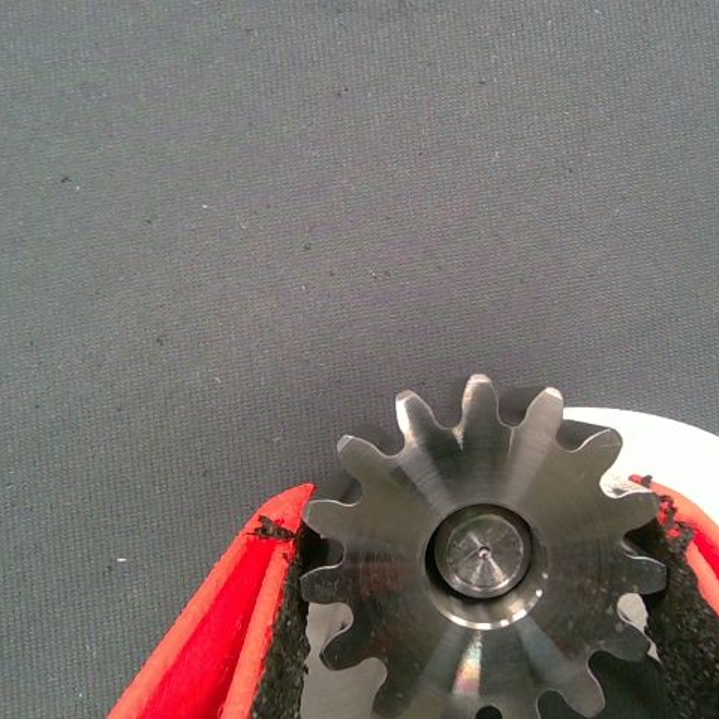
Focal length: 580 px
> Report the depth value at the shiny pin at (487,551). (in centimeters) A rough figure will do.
8
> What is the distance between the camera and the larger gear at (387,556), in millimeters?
75
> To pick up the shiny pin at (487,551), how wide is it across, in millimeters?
13
